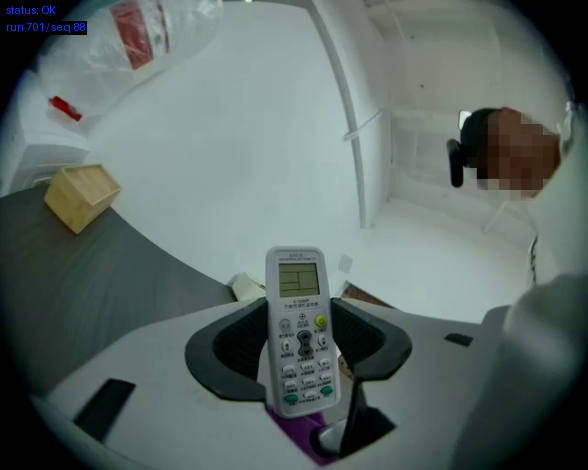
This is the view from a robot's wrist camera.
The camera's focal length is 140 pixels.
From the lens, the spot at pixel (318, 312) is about 3.9 inches away.
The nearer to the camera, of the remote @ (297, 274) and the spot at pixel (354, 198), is the remote @ (297, 274).
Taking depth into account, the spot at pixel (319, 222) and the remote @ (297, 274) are 38.0 inches apart.
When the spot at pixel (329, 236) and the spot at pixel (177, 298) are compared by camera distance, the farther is the spot at pixel (329, 236).
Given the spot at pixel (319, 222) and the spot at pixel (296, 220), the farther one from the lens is the spot at pixel (319, 222).
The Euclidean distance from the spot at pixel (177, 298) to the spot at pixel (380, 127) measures 81.2 inches.
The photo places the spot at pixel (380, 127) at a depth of 46.0 inches.
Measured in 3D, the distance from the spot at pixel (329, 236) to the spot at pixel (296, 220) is 19.4 inches.
